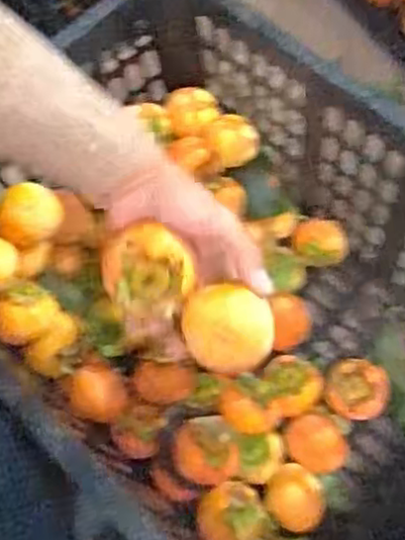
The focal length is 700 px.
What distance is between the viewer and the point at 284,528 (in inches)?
25.06

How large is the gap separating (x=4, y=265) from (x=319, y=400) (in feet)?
1.040

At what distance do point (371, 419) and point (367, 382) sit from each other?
0.059 metres

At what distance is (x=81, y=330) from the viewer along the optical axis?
0.670 m

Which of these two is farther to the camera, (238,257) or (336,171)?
(336,171)

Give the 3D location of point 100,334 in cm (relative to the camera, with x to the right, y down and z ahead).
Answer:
(-9.5, 5.9, 68.6)

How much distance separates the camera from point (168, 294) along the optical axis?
44.6cm

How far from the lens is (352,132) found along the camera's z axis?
1.891ft

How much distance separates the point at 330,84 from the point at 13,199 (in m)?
0.300

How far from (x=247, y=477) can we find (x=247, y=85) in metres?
0.363

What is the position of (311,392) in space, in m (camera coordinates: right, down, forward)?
(0.106, 0.115, 0.683)

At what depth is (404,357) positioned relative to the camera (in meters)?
0.715

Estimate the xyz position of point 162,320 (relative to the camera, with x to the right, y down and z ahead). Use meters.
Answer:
(-0.024, 0.031, 0.452)

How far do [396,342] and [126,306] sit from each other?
37.6 centimetres

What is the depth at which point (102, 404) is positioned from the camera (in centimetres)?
66.4

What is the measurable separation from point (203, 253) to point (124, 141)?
3.64 inches

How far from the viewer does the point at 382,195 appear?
61.1 cm

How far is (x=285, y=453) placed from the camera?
0.674 metres

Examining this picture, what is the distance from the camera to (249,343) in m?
0.440
